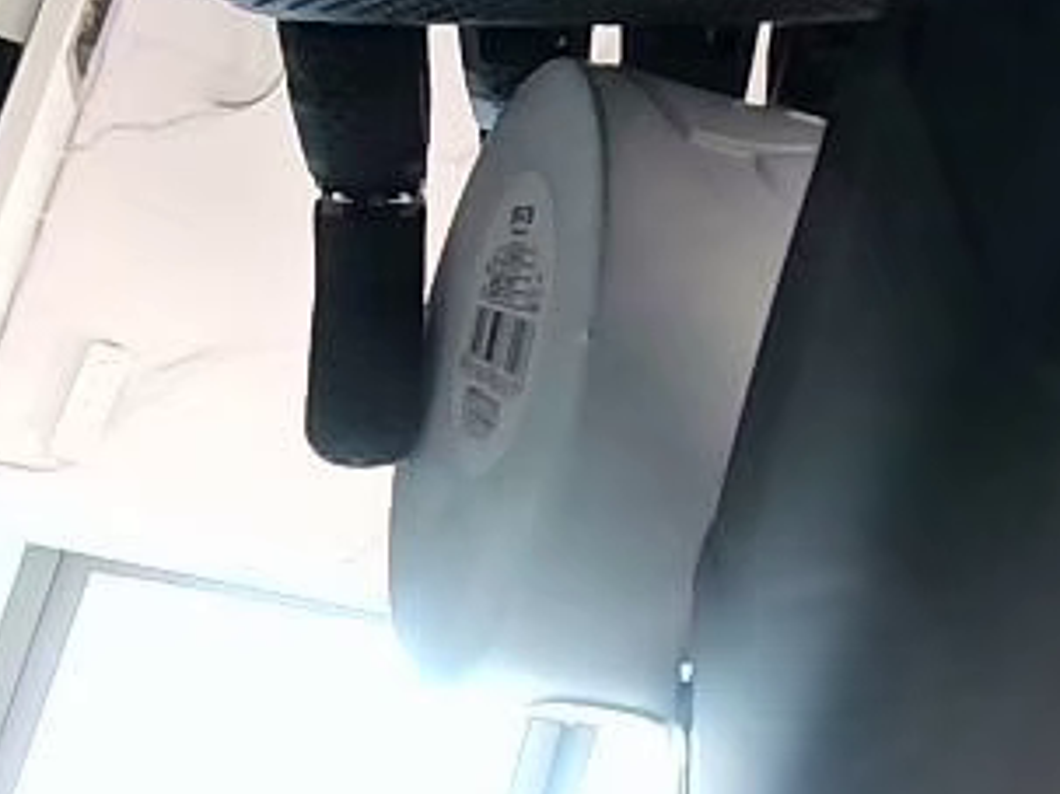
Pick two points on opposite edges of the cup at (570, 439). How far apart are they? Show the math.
Real span ≈ 6.2 cm
Opposite edges: (507, 692), (661, 82)
Span in pixels = √((661 − 507)² + (692 − 82)²) = 629 px
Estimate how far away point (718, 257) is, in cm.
9.6
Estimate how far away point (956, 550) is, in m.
0.050
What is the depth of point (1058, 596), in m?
0.049
